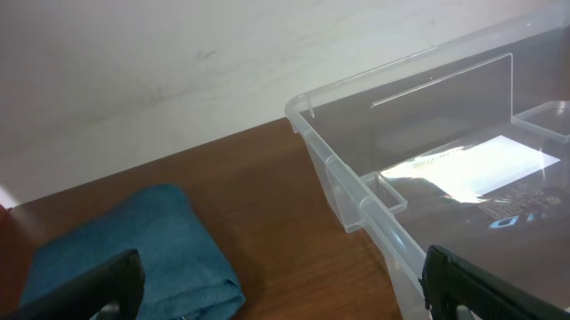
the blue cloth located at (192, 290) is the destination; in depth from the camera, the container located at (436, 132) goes closer
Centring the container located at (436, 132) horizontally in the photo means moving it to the left.
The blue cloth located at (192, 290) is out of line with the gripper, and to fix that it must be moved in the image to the right.
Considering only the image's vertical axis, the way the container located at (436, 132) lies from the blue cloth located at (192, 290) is up.
